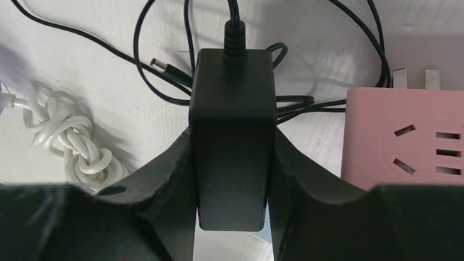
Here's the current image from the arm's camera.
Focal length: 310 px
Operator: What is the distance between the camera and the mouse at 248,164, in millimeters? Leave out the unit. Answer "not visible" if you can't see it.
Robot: not visible
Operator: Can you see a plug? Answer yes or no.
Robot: Yes.
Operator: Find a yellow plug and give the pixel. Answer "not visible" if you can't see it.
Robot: not visible
